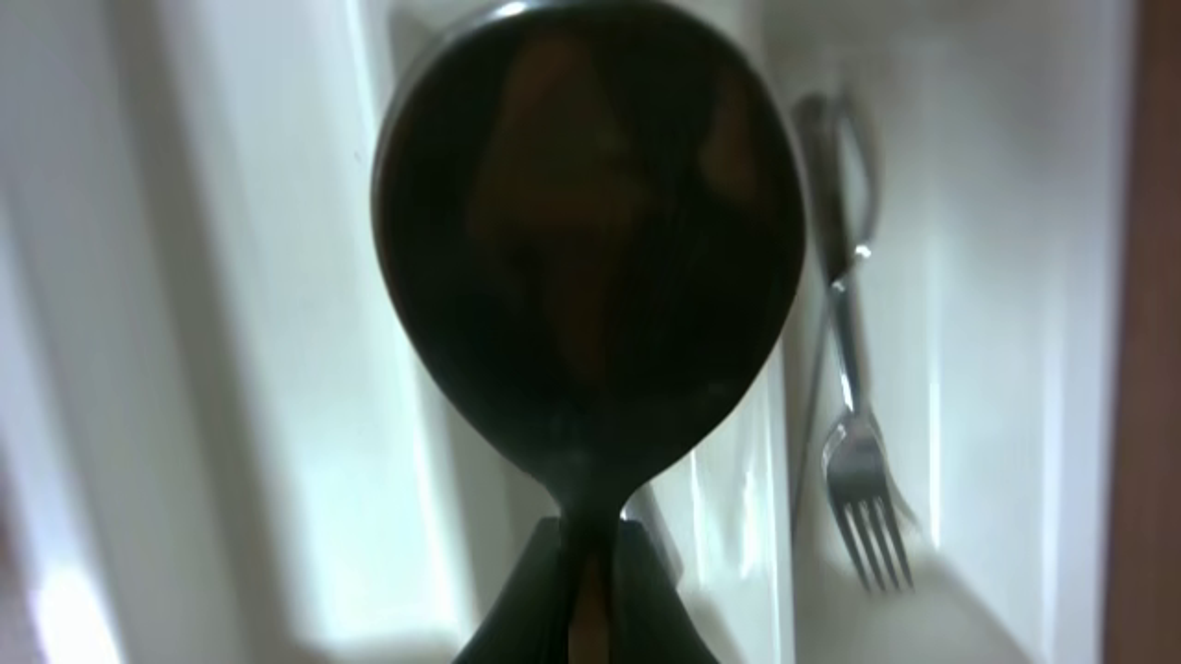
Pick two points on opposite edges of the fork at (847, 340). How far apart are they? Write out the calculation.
True size ≈ 19.4 cm
Opposite edges: (819, 94), (874, 576)
Size in the image = √((874 − 819)² + (576 − 94)²) = 485 px
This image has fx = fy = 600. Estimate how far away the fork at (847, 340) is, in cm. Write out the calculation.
Distance from the camera = focal length × true size ÷ size in the image = 600 × 19.4 ÷ 485 = 24.0 cm
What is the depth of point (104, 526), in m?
0.170
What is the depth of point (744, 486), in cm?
20.9
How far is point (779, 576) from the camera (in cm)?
20.1
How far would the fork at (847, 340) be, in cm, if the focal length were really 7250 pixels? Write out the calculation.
Distance from the camera = focal length × true size ÷ size in the image = 7250 × 19.4 ÷ 485 = 290.0 cm
